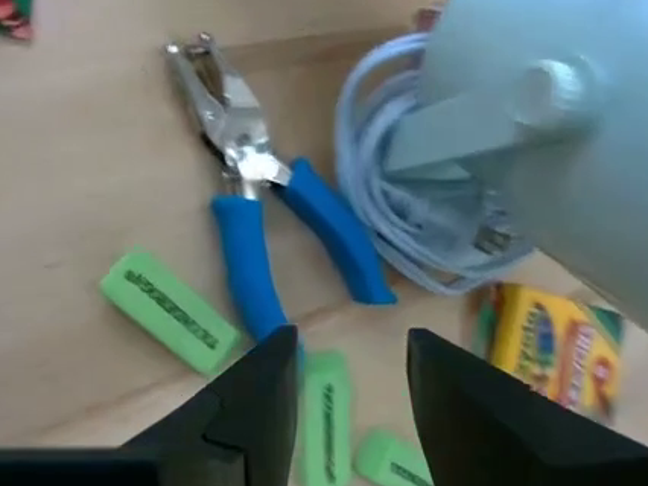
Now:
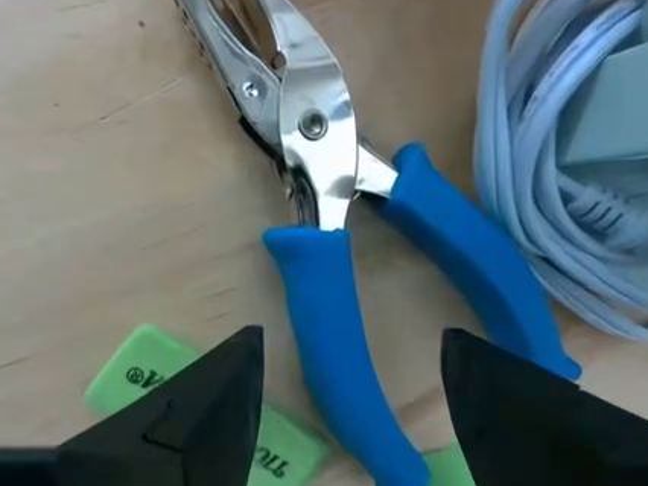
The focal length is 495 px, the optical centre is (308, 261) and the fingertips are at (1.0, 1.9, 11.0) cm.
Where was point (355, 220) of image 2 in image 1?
[265, 199]
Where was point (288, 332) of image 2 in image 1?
[222, 261]
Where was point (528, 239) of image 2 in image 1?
[366, 218]
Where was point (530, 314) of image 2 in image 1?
[369, 268]
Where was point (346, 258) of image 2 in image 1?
[260, 218]
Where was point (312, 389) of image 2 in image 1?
[234, 296]
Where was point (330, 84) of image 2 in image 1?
[256, 118]
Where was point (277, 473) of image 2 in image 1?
[211, 346]
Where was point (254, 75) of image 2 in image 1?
[213, 109]
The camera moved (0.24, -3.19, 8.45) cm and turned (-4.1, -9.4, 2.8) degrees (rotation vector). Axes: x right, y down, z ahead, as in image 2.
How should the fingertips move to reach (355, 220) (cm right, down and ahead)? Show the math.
Same point in image 1: (265, 199)
Lens distortion: small
With the camera's turn undone = (265, 199) rotated by (4.1, 9.4, -2.8) degrees = (342, 163)
Disparity in y = 163 - 220 = -57 px
Pixels from centre = 163 - 261 = -98 px
Depth = (focal length * move down - pixels from centre * move ahead) / disparity = (495 * (-3.19) - (-98) * 8.45) / (-57) = (-1579.05 - (-828.1)) / (-57) = -750.95 / (-57) = 13.2 cm
Right of the camera = (x - centre x) * depth / focal length = (355 - 308) * 13.2 / 495 = 1.3 cm
Down from the camera = (y - centre y) * depth / focal length = (220 - 261) * 13.2 / 495 = -1.1 cm
Offset = (right, down, depth) - fingertips = (1.3, -1.1, 13.2) - (1.0, 1.9, 11.0) = (0.3, -3.0, 2.2) cm
If I closed now, would that point be between the fingertips? no
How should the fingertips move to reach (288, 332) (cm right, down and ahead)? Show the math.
Same point in image 1: (222, 261)
Lens distortion: small
With the camera's turn undone = (222, 261) rotated by (4.1, 9.4, -2.8) degrees = (303, 228)
Disparity in y = 228 - 332 = -104 px
Pixels from centre = 228 - 261 = -33 px
Depth = (focal length * move down - pixels from centre * move ahead) / disparity = (495 * (-3.19) - (-33) * 8.45) / (-104) = (-1579.05 - (-278.85)) / (-104) = -1300.2 / (-104) = 12.5 cm
Right of the camera = (x - centre x) * depth / focal length = (288 - 308) * 12.5 / 495 = -0.5 cm
Down from the camera = (y - centre y) * depth / focal length = (332 - 261) * 12.5 / 495 = 1.8 cm
Offset = (right, down, depth) - fingertips = (-0.5, 1.8, 12.5) - (1.0, 1.9, 11.0) = (-1.5, -0.1, 1.5) cm
If I closed now, would that point be between the fingertips? maybe
